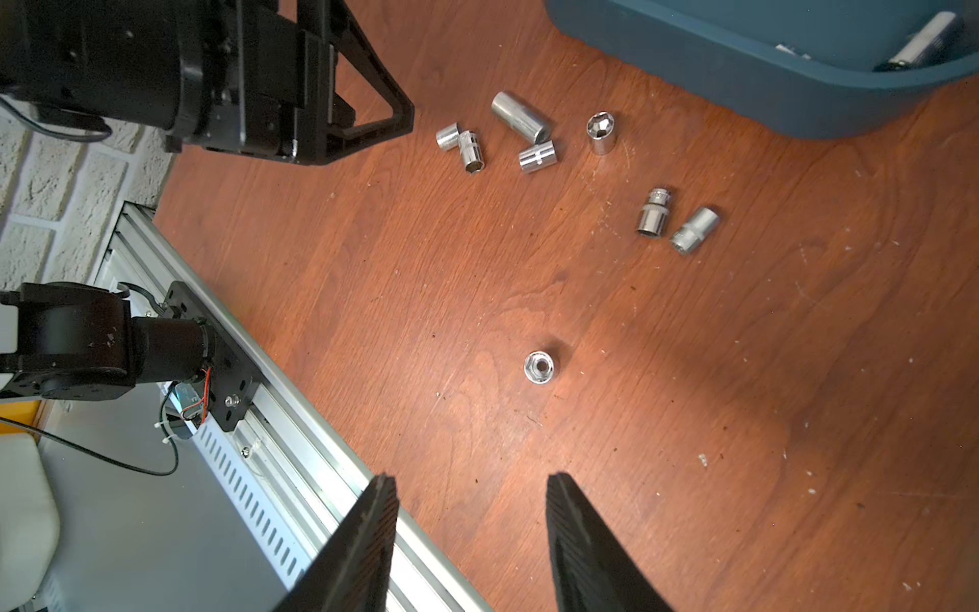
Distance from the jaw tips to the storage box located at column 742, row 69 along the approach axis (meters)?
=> The storage box located at column 742, row 69 is 0.125 meters ahead.
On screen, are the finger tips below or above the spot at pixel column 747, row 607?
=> In the image, the finger tips are above the spot at pixel column 747, row 607.
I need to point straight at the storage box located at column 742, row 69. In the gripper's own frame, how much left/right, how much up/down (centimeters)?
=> It's 12.2 centimeters right and 10.7 centimeters up in the gripper's frame.
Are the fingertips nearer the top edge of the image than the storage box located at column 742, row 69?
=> No.
